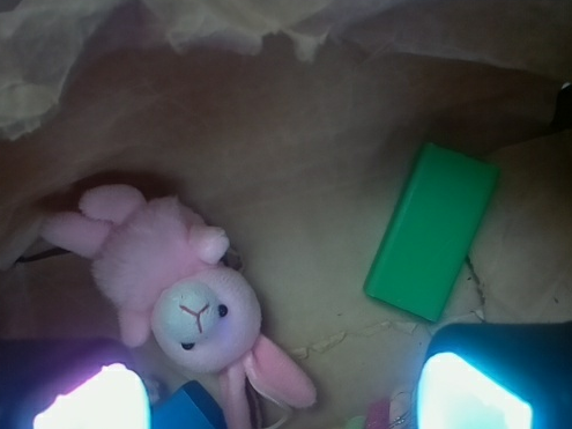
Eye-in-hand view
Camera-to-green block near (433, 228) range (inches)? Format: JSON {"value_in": 5.4}
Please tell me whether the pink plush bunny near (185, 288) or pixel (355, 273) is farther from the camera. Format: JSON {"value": "pixel (355, 273)"}
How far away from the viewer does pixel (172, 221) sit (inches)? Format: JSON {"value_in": 4.8}
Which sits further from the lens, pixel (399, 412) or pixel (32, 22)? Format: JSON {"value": "pixel (399, 412)"}
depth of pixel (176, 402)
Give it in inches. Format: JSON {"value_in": 5.1}
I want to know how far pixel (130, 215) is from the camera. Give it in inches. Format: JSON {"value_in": 4.8}
